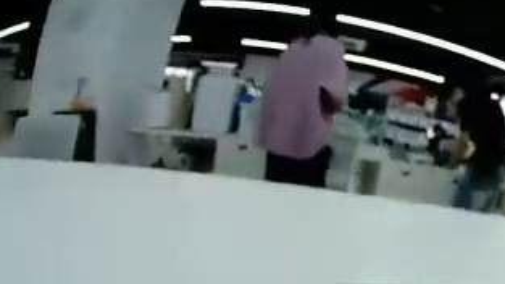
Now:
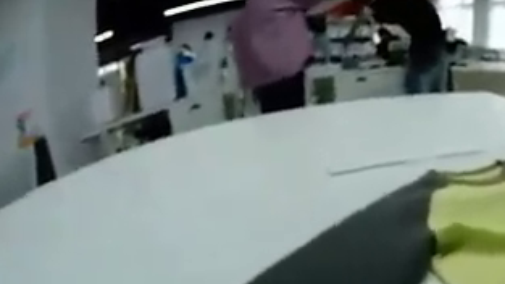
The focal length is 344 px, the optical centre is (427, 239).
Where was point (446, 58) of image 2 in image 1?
[490, 172]
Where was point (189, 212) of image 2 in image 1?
[193, 269]
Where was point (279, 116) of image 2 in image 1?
[310, 194]
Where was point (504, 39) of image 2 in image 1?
out of view
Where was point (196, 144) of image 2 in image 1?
[225, 193]
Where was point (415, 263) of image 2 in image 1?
out of view
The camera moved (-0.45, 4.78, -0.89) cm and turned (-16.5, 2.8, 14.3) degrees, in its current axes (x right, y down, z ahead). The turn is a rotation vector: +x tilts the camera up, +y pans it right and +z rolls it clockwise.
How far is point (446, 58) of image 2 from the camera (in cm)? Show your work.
Match in image 1: (490, 172)
Lens distortion: too large to triangulate
Depth by eye ≈ 209.0 cm
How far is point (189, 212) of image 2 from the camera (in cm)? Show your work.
Match in image 1: (193, 269)
Lens distortion: too large to triangulate
Depth by eye ≈ 38.6 cm
